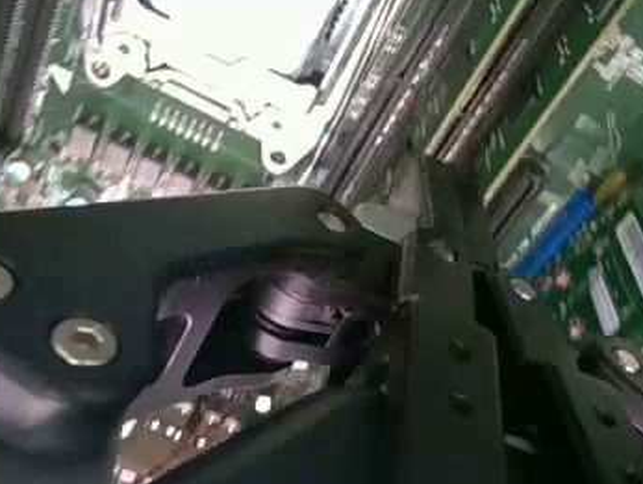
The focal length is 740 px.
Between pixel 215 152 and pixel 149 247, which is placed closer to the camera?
pixel 149 247

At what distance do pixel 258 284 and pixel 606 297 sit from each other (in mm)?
111

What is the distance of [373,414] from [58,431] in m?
0.034

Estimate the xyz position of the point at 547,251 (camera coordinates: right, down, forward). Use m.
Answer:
(0.070, 0.003, 0.221)

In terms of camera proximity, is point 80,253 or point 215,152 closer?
point 80,253

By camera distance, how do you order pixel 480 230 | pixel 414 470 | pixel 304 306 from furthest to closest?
pixel 480 230 → pixel 304 306 → pixel 414 470

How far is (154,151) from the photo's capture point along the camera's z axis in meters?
0.228

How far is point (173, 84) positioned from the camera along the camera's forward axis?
212 mm

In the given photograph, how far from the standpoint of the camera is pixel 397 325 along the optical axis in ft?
0.330

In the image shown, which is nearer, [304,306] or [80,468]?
[80,468]

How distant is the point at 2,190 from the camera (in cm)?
24.5

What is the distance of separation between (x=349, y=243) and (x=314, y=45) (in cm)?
10.0

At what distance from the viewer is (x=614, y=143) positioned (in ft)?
0.682

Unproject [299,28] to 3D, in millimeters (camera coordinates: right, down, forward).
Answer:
(-6, -56, 196)

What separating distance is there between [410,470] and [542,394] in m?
0.036

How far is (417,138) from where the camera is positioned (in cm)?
21.3

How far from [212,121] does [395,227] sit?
10.2 cm

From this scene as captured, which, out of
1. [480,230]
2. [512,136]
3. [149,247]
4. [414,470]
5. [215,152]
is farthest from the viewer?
[215,152]

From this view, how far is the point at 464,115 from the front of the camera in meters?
0.207

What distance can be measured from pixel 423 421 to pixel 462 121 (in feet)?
0.471

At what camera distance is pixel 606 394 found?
3.85 inches

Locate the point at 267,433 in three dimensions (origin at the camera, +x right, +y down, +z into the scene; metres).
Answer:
(-0.006, 0.020, 0.078)

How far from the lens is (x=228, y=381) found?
10.5 cm
